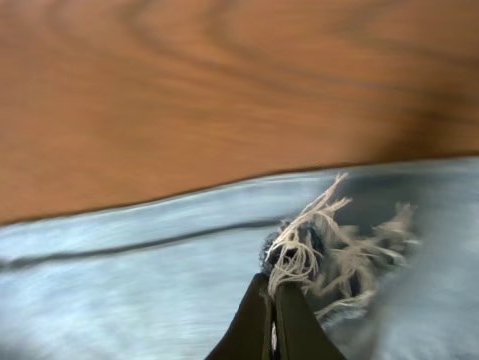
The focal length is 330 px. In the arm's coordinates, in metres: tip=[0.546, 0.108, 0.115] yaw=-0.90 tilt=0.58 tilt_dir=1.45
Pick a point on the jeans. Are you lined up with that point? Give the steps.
Jeans: pixel (477, 303)
Where the gripper would land: (353, 229)
Error right in the image ~ 0.069 m
Error up in the image ~ -0.037 m
Image right, in the arm's axes = (cos(yaw), sin(yaw)) = (cos(-0.90), sin(-0.90)) = (0.622, -0.783)
Image up, in the arm's axes = (-sin(yaw), cos(yaw)) = (0.783, 0.622)
Move = error right * image right + error up * image up = 0.069 * (0.622, -0.783) + (-0.037) * (0.783, 0.622) = (0.014, -0.077) m
New position = tip + move = (0.546, 0.108) + (0.014, -0.077) = (0.560, 0.031) m
Distance to move = sqrt(0.014**2 + (-0.077)**2) = 0.078 m
Lined up (within 0.02 m)? 0.078 >= 0.02, so no
